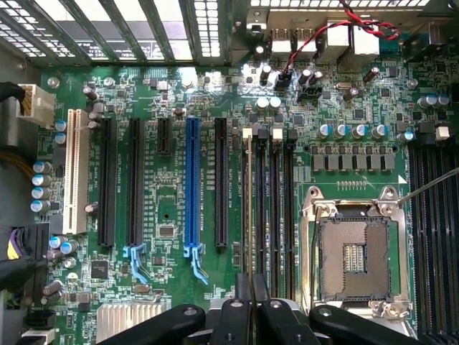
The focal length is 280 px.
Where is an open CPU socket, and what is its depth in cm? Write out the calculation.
Pixel: (356, 256)
Opposite edges: (302, 253), (407, 252)
Apparent span = sqrt((407 - 302)**2 + (253 - 252)**2) = 105 px
Physical span ~ 7.7 cm
Distance = focal length * physical span / apparent span = 280 * 7.7 / 105 = 20.5 cm
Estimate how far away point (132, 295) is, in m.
0.200
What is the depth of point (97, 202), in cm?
20.4
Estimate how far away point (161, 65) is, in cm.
21.3
